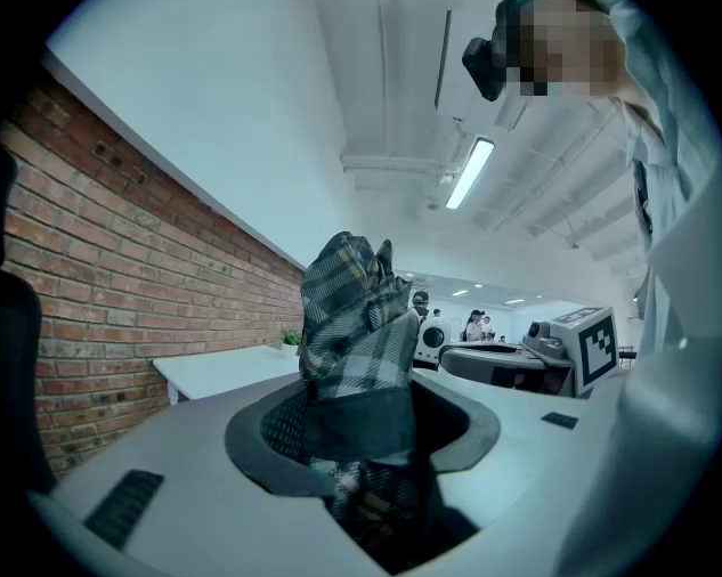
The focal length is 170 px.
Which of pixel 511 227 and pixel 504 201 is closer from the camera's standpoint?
pixel 504 201

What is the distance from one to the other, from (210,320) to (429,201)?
319.1 cm

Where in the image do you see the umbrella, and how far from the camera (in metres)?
[356,328], 0.095 metres

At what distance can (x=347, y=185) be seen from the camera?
229.3 cm

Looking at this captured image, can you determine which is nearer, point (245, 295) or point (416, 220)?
point (245, 295)

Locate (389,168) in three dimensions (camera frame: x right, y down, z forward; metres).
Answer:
(0.360, -1.536, 1.917)

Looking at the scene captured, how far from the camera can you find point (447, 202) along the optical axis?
235.9 cm

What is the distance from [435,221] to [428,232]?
256mm

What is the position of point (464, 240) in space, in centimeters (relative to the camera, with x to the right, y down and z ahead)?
(220.3, -103.3, 326.3)

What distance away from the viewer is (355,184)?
8.645 ft

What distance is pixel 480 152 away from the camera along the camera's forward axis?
1.369 metres

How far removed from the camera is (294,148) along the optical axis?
3.355 ft

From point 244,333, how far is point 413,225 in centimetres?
347.1

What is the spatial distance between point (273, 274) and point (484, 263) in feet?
12.636

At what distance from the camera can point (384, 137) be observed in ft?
5.824

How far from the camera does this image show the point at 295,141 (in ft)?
3.289

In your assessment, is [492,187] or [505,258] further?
[505,258]

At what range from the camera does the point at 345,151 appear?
6.309 ft
